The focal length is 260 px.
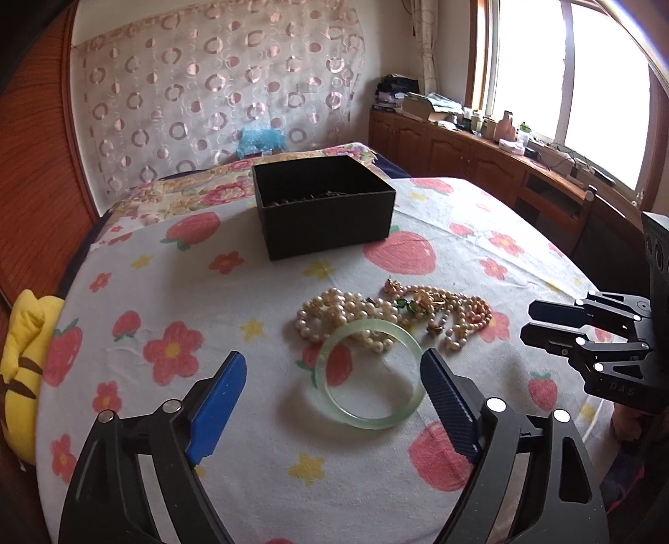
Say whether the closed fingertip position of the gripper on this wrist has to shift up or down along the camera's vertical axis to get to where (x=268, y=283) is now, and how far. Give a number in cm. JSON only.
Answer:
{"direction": "up", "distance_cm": 3.6}

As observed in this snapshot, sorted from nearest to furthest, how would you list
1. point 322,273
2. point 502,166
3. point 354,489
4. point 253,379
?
point 354,489, point 253,379, point 322,273, point 502,166

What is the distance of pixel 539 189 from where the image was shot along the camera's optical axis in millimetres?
921

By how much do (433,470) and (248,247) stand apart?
0.826 ft

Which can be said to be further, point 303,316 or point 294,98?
point 294,98

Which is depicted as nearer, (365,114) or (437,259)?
(437,259)

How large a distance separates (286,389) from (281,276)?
105mm

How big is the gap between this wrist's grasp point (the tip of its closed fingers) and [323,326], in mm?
51

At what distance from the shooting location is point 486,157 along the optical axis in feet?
3.669

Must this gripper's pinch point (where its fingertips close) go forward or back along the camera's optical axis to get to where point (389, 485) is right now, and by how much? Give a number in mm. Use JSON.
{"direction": "back", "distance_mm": 22}

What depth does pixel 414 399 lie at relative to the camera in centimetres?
14.7

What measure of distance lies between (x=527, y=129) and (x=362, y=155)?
1087mm

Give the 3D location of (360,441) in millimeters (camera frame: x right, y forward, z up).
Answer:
(15, 129, -90)

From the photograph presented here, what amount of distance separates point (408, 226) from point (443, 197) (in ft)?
0.430

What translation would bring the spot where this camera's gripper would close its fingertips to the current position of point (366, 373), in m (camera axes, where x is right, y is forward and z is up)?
(0.021, 0.031, -0.023)

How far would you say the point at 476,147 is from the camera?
1.149m

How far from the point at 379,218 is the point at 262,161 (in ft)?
3.993

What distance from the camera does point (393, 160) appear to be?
6.228ft

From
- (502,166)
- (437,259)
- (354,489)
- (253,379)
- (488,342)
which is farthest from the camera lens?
(502,166)

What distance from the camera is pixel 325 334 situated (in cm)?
17.7

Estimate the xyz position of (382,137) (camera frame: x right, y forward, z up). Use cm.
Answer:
(41.5, 191.4, 126.1)

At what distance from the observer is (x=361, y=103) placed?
1824mm

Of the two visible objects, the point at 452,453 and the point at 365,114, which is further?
the point at 365,114

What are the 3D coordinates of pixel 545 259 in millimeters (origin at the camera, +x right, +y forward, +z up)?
(291, 266, 35)

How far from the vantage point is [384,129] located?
184.0 centimetres

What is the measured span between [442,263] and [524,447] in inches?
8.42

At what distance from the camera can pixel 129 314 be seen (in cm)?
18.4
